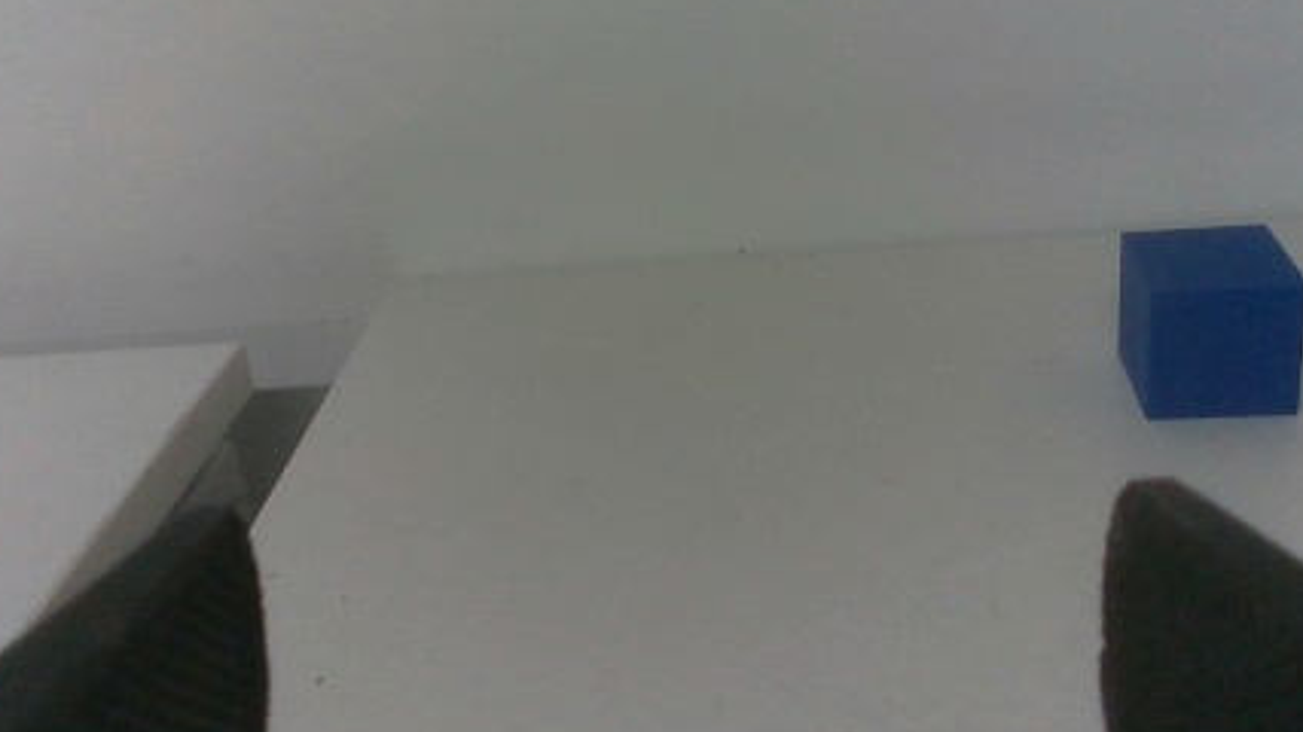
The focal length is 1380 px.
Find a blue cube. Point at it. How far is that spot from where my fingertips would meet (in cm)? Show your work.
Where the fingertips would meet: pixel (696, 579), depth ≈ 11.9 cm
Blue cube: pixel (1209, 282), depth ≈ 46.8 cm
Forward = object depth - fingertip depth = 46.8 - 11.9 = 34.9 cm
Right of the fingertips ≈ 18.4 cm
Down from the fingertips ≈ -1.7 cm
Total distance = √(forward² + right² + down²) = √(34.9² + 18.4² + (-1.7)²) = 39.5 cm
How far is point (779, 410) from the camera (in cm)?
51.8
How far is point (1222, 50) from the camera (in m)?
0.594
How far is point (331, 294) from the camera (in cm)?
67.6
